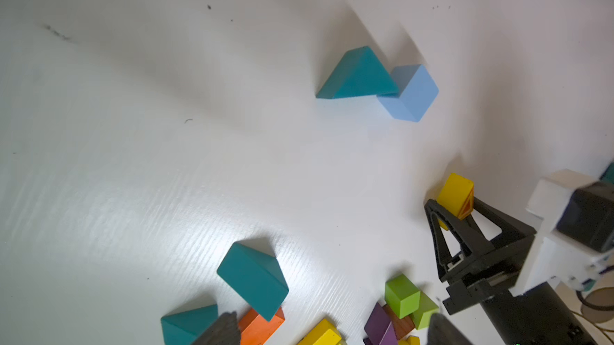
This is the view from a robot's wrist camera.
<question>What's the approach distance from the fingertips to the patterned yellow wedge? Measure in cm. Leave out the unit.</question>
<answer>16.6</answer>
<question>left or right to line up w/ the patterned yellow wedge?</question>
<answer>right</answer>
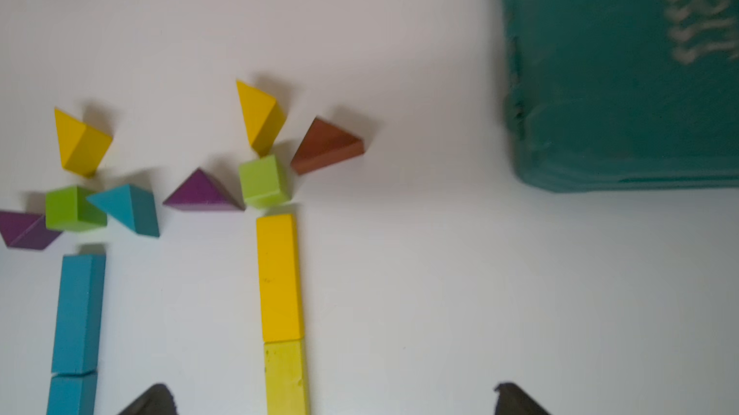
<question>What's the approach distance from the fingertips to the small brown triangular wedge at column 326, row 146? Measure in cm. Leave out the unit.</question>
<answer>19.0</answer>
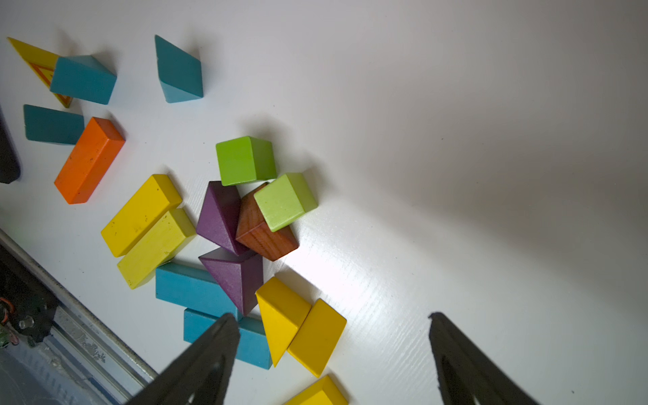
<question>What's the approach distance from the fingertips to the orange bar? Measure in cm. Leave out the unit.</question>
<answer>14.6</answer>
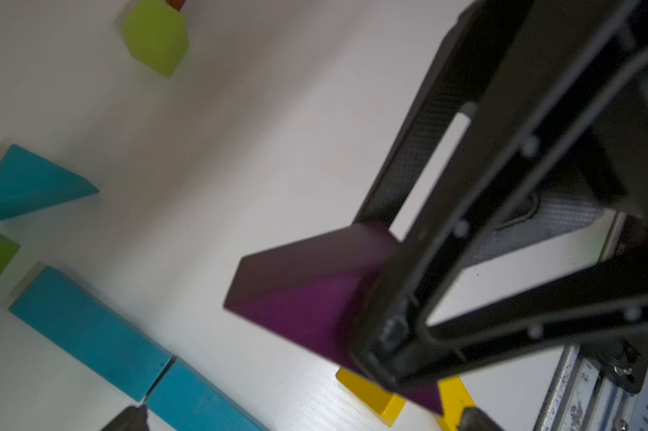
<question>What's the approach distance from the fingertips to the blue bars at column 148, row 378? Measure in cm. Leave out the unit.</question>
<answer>8.3</answer>
